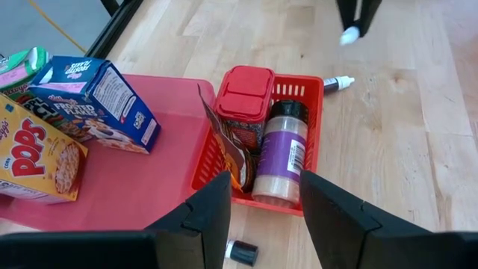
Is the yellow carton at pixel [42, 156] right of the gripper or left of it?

Left.

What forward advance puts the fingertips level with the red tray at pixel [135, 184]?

6.4 inches.

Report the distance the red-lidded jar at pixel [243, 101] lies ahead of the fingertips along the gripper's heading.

5.2 inches.

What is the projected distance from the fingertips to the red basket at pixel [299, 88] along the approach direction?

7.2 inches.

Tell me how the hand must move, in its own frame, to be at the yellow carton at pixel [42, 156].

Left 8.9 inches; down 2.1 inches; forward 5.4 inches.

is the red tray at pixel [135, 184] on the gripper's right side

No.

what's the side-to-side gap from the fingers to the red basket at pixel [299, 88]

Right 2.2 inches.

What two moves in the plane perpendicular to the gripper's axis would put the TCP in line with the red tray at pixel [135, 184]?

Left 5.5 inches; down 4.0 inches.

